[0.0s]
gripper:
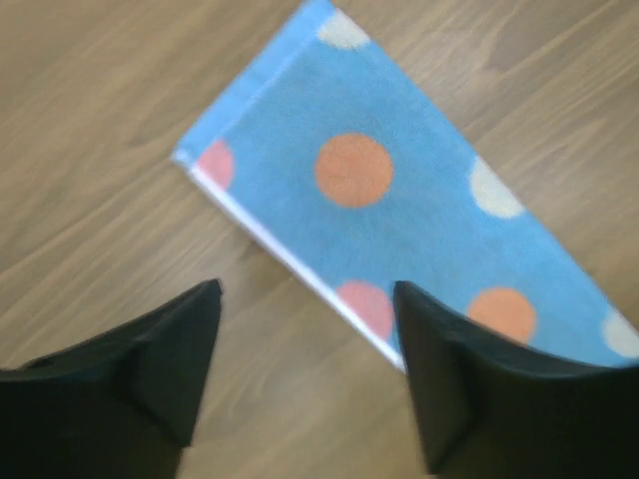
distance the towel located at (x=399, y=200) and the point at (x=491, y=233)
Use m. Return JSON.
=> {"estimate_m": 0.064}
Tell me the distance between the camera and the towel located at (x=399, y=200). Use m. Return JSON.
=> {"estimate_m": 0.244}
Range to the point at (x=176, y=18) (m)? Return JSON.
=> {"estimate_m": 0.222}
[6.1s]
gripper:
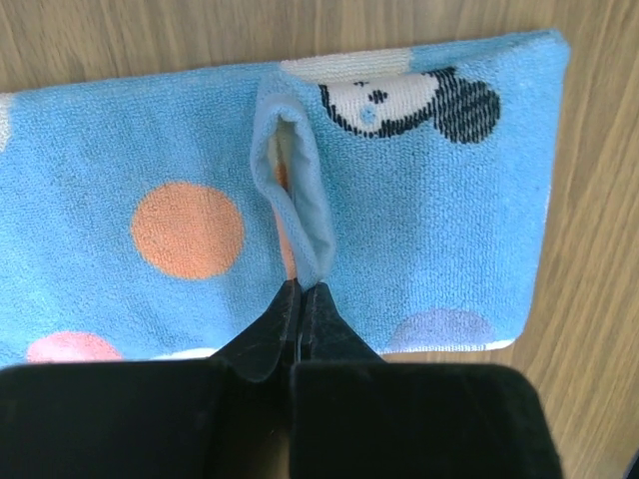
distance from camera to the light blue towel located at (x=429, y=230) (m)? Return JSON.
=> {"estimate_m": 0.154}
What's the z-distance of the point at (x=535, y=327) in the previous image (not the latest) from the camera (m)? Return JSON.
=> {"estimate_m": 0.262}
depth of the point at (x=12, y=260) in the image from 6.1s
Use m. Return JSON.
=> {"estimate_m": 0.165}
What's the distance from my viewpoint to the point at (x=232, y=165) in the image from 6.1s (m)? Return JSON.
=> {"estimate_m": 0.149}
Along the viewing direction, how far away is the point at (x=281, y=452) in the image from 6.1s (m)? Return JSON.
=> {"estimate_m": 0.071}
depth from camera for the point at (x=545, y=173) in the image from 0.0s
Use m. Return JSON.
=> {"estimate_m": 0.252}
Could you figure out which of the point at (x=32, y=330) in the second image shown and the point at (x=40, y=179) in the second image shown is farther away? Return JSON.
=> {"estimate": "point at (x=32, y=330) in the second image shown"}
